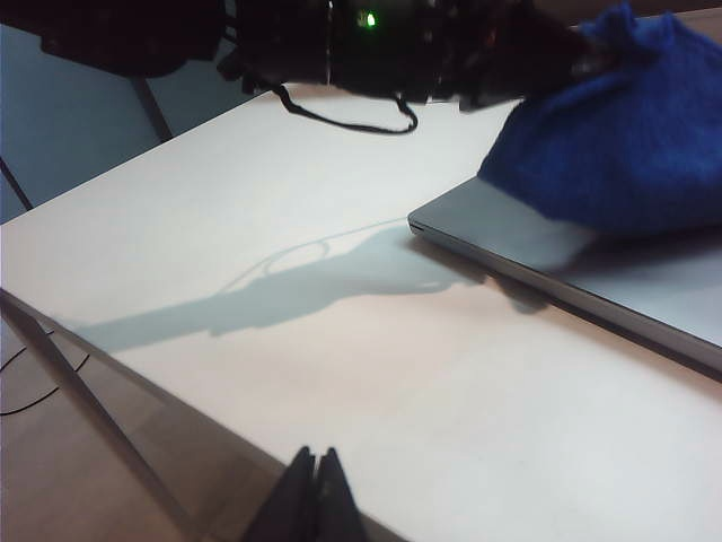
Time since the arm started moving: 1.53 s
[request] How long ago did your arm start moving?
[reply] 1.53 seconds ago
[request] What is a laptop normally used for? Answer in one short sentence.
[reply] It is used for computing tasks such as writing, browsing and running programs.
[request] how far left-right is the rag seen at (x=616, y=130) relative to the hand
Reply in plain English.
[reply] That's 13.6 cm right.
[request] Compared with the jaws, is the laptop seen at (x=632, y=278) on the left or the right? Reply in plain English.
[reply] For the laptop seen at (x=632, y=278), it's right.
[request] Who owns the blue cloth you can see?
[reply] Can't tell from the photo.
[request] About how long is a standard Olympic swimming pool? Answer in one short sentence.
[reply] A standard Olympic swimming pool is 50 metres long.
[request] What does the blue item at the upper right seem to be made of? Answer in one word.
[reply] Fabric
